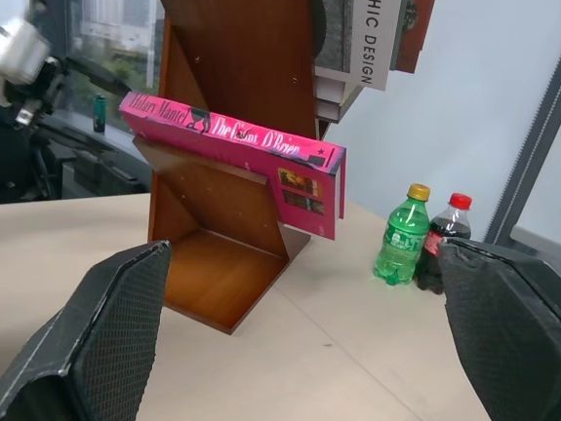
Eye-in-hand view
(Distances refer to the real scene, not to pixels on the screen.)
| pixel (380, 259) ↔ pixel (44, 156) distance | 40.1 in. |
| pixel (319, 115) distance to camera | 18.9 in. |
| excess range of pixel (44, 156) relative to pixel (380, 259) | 20.2 in. |
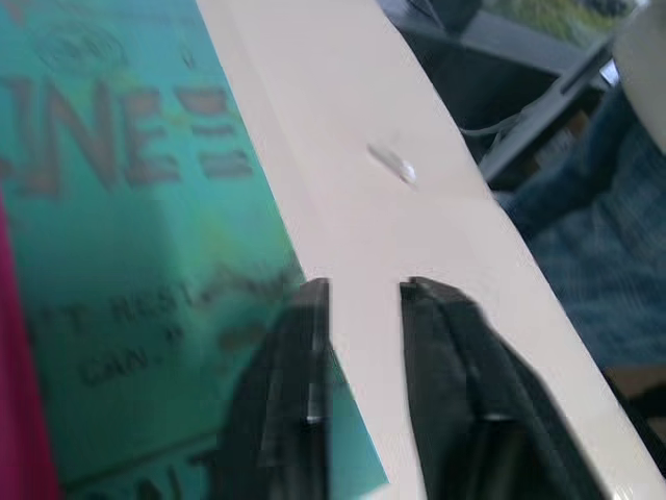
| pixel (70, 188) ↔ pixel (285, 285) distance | 2.4 in. |
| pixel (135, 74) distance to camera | 5.2 in. |
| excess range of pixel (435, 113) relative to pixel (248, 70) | 2.4 in. |
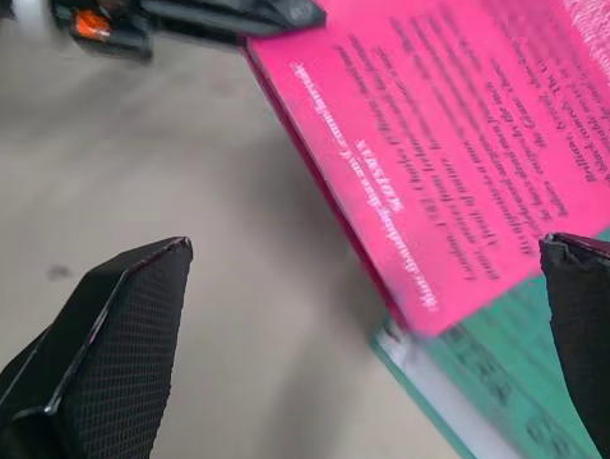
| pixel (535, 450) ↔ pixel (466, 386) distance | 1.6 in. |
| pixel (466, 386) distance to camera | 10.3 in. |
